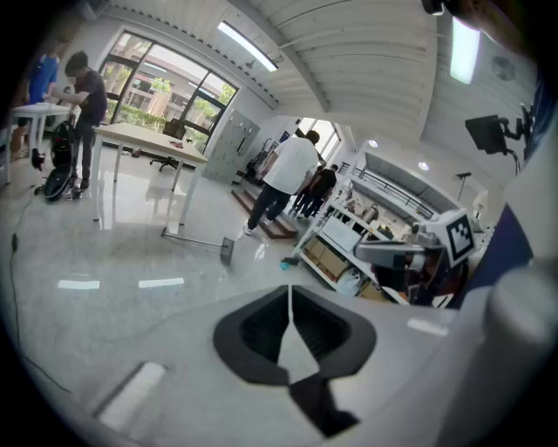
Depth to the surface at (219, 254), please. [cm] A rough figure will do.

120 cm

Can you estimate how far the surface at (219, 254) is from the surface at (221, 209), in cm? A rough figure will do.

107 cm

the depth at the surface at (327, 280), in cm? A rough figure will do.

155 cm

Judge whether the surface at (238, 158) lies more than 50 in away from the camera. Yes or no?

yes

